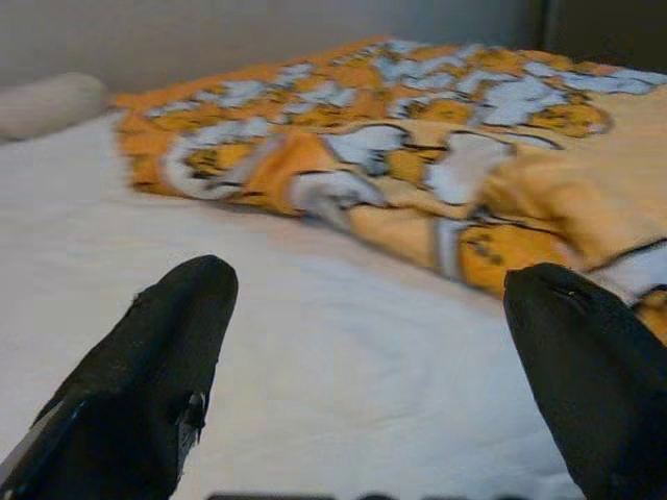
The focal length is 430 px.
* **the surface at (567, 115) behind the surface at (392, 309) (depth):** 26 cm
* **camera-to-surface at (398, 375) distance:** 34 cm
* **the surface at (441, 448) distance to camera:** 30 cm
